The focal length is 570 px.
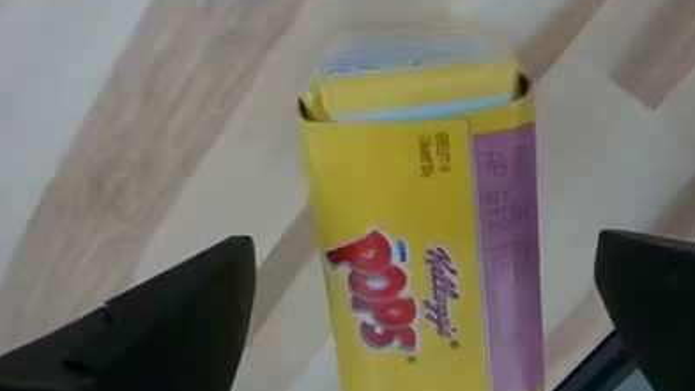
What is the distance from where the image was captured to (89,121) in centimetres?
22.7

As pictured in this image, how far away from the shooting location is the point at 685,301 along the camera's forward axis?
8.0 centimetres

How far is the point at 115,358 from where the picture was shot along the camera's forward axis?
6.4 cm

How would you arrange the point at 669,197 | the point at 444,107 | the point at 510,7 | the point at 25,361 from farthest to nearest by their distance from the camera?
the point at 669,197
the point at 510,7
the point at 444,107
the point at 25,361

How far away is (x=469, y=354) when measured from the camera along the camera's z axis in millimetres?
107

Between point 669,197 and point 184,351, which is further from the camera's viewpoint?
point 669,197

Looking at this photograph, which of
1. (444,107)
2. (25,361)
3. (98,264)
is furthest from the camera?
(98,264)

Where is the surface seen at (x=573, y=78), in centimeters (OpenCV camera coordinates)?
(8.5, -4.4, 20.9)

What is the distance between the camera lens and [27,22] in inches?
8.40

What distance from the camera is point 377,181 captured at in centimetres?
9.7

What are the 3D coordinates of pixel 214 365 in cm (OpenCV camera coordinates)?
(-2.0, 2.6, 9.0)

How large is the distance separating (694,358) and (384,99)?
0.197ft

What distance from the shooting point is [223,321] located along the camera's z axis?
0.093 meters

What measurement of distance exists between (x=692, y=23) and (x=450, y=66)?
15.3cm

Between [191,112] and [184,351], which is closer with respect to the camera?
[184,351]

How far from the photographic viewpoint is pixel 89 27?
213mm

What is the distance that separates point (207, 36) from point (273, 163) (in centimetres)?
5.5

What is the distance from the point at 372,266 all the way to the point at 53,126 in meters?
0.179

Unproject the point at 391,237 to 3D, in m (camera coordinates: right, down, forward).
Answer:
(0.008, 0.007, 0.100)

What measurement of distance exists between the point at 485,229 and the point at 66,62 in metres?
0.186

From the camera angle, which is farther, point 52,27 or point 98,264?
point 98,264

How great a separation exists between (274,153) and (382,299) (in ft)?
0.438

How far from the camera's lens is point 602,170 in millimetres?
222
